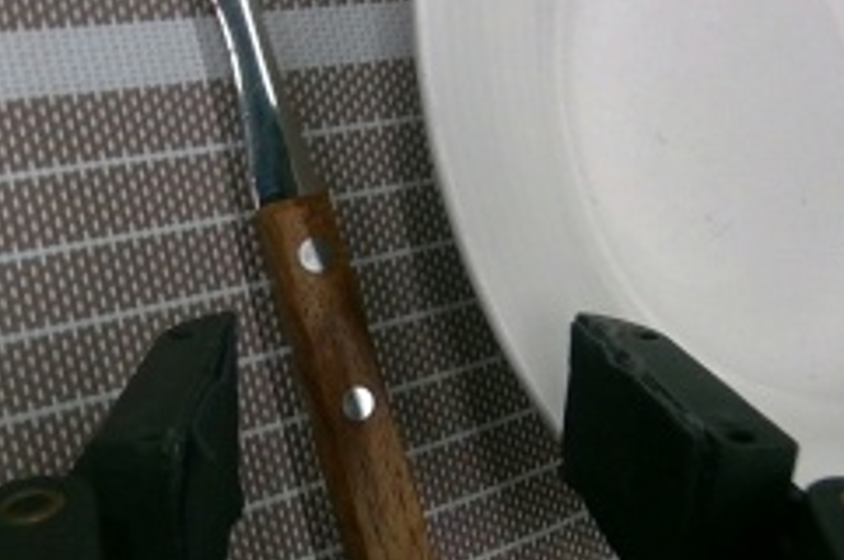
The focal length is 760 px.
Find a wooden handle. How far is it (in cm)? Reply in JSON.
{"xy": [358, 439], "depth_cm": 13.3}
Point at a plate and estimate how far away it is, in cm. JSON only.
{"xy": [751, 89], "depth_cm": 17.9}
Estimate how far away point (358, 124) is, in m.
0.145
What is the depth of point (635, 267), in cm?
16.3
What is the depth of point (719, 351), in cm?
16.9
